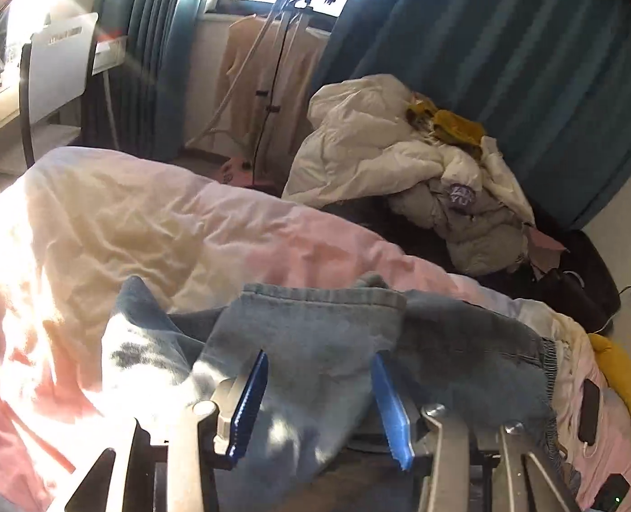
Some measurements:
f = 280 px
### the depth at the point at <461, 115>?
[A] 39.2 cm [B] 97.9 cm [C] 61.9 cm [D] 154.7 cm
[B] 97.9 cm

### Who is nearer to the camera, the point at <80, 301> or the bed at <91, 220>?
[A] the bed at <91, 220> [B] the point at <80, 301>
[B] the point at <80, 301>

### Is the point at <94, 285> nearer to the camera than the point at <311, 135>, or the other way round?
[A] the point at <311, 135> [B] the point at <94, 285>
[B] the point at <94, 285>

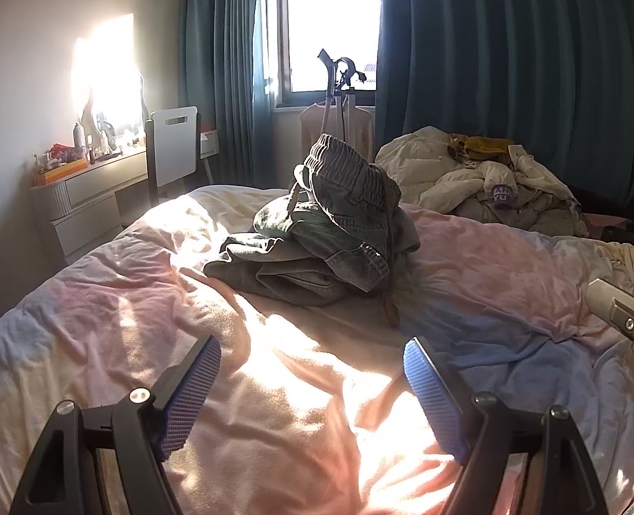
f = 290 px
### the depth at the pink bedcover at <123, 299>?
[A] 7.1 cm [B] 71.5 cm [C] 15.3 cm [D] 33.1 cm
[D] 33.1 cm

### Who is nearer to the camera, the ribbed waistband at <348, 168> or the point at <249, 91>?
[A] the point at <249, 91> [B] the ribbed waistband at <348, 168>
[B] the ribbed waistband at <348, 168>

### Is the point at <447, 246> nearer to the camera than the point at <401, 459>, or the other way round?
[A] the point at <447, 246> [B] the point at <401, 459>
[B] the point at <401, 459>

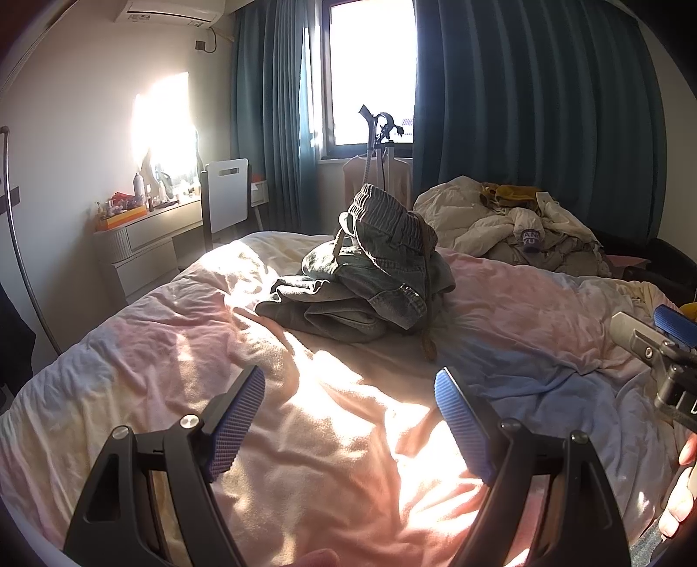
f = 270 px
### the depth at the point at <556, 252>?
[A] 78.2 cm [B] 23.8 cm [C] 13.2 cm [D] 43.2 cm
[A] 78.2 cm

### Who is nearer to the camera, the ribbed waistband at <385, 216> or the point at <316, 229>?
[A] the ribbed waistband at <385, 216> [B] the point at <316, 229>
[A] the ribbed waistband at <385, 216>

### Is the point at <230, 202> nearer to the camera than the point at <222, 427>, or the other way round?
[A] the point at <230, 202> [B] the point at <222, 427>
[B] the point at <222, 427>

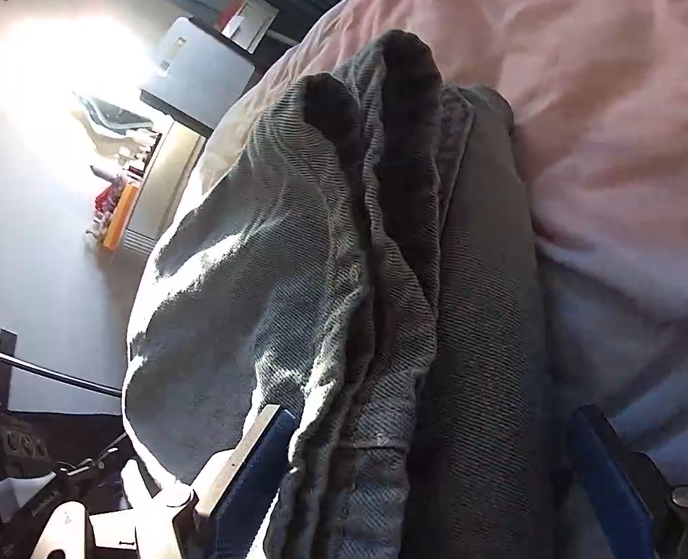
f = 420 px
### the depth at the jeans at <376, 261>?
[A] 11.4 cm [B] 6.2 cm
[A] 11.4 cm

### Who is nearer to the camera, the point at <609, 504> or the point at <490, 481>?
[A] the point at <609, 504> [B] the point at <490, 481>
[A] the point at <609, 504>

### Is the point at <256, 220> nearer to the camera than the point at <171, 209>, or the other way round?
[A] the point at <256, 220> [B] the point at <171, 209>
[A] the point at <256, 220>

